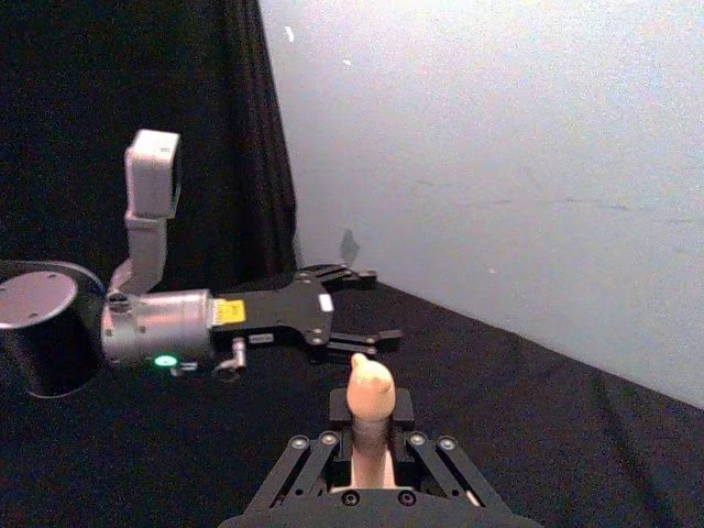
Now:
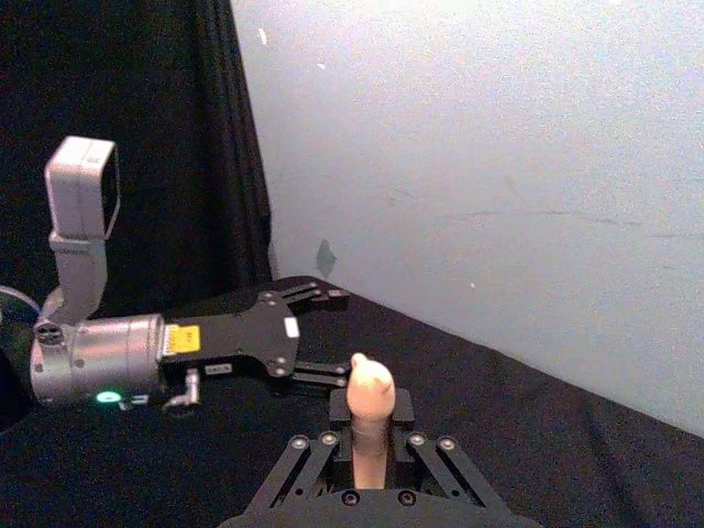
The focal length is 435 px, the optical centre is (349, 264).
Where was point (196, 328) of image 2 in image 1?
[240, 302]
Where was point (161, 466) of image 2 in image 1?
[204, 429]
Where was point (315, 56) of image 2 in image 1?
[340, 52]
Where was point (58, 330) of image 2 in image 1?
[126, 299]
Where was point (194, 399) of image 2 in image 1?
[240, 363]
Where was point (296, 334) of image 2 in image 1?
[330, 309]
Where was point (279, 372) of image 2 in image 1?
[316, 341]
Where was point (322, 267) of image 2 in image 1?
[346, 255]
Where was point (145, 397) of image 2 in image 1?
[194, 364]
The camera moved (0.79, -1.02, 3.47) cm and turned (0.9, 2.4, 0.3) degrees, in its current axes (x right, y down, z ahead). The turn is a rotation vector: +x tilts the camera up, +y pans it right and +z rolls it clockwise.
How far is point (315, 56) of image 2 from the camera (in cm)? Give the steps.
Same point in image 1: (340, 52)
Lens distortion: small
Without the rotation = (340, 52) rotated by (-0.9, -2.4, -0.3) degrees = (321, 60)
Shift in x = 321 − 315 = 6 px, too small to triangulate
Estimated depth ≈ 67.9 cm
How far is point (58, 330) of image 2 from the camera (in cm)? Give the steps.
Same point in image 1: (126, 299)
Lens distortion: small
Without the rotation = (126, 299) rotated by (-0.9, -2.4, -0.3) degrees = (102, 308)
Shift in x = 102 − 58 = 44 px
Pixels from centre = 102 − 349 = -247 px
Depth = (focal length × move right − pixels from centre × move ahead) / shift = (435 × 0.79 − (-247) × 3.47) / 44 = (343.65 − (-857.09)) / 44 = 1200.74 / 44 = 27.3 cm
